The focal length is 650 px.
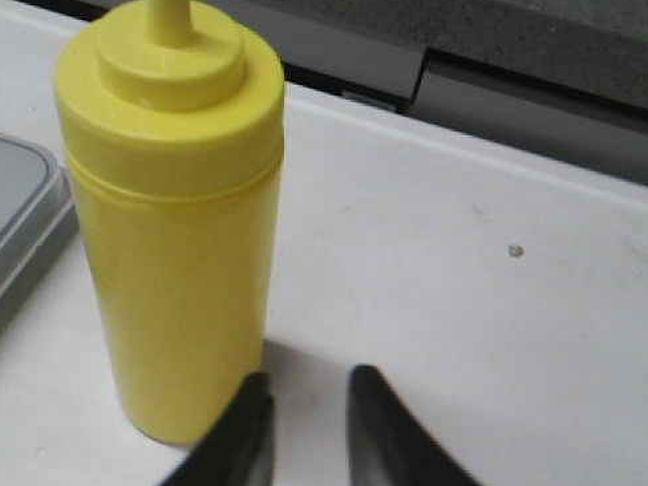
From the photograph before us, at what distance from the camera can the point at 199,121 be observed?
0.159 meters

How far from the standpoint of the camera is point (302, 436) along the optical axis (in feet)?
0.926

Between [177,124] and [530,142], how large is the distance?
1.095ft

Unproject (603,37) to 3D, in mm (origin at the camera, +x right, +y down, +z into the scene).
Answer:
(152, -112, 362)

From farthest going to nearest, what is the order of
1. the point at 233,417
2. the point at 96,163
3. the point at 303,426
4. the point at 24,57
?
1. the point at 24,57
2. the point at 303,426
3. the point at 96,163
4. the point at 233,417

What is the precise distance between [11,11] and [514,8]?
1.111 feet

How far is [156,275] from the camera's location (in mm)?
187

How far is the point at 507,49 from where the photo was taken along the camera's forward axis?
1.252 ft

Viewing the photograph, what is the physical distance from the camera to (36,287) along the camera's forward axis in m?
0.312

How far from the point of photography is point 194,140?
0.513 ft

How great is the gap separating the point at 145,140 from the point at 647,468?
0.865 ft

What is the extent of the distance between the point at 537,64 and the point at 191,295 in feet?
0.902

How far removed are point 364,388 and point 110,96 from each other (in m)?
0.100

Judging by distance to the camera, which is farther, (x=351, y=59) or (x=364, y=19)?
(x=351, y=59)

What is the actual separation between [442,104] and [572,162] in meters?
0.095

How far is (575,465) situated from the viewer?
11.48 inches

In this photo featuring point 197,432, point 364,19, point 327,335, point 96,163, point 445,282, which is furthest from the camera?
point 364,19

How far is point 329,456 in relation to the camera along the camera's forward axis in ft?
0.913

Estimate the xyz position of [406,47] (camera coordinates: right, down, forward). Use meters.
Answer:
(0.052, -0.123, 0.412)

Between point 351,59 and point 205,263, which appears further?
point 351,59

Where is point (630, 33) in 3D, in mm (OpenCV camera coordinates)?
(165, -113, 358)

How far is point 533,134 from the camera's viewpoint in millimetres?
436

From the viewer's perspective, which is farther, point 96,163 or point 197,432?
point 197,432
